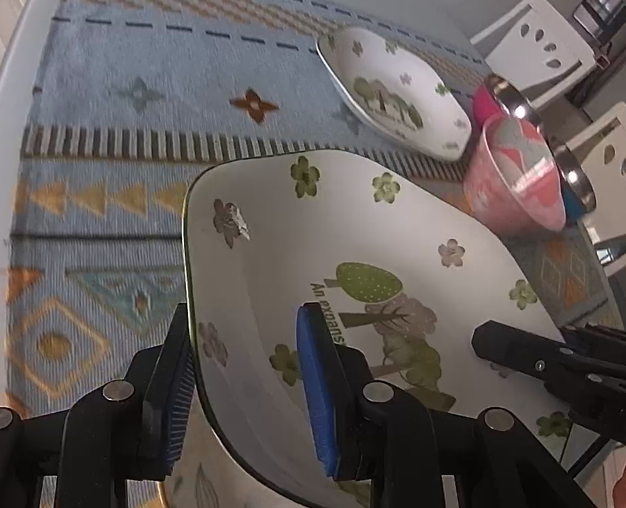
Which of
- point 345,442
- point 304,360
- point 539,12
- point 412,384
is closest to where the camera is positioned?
point 345,442

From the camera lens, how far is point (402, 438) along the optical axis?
71 millimetres

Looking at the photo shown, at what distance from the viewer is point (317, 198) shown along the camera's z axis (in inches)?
7.03

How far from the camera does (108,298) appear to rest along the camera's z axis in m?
0.204

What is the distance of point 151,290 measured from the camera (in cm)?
21.8

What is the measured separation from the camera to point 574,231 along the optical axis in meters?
0.535

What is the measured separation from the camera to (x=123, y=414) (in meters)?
0.070

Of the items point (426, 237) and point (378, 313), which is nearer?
point (378, 313)

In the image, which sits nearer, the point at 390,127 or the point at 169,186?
the point at 169,186

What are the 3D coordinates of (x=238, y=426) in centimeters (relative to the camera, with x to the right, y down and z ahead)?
(-1.8, 4.6, 9.9)

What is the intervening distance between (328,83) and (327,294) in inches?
11.71

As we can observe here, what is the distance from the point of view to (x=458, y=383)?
6.84 inches

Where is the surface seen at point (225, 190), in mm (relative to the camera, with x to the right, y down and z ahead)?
(-32, -24, 146)

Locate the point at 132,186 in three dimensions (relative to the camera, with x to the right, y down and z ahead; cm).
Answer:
(-11.6, -4.2, 24.0)

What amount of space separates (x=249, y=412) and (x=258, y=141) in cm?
24.6

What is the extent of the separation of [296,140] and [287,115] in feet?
0.096

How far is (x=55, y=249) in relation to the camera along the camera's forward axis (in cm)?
19.8

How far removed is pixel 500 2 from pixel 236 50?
140.5 centimetres

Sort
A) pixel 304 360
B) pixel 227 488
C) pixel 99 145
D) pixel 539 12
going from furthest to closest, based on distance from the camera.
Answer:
pixel 539 12 → pixel 99 145 → pixel 227 488 → pixel 304 360

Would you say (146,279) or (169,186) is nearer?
(146,279)

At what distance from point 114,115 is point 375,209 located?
0.199 meters

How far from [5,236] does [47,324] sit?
0.196 feet

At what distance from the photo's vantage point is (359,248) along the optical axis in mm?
189
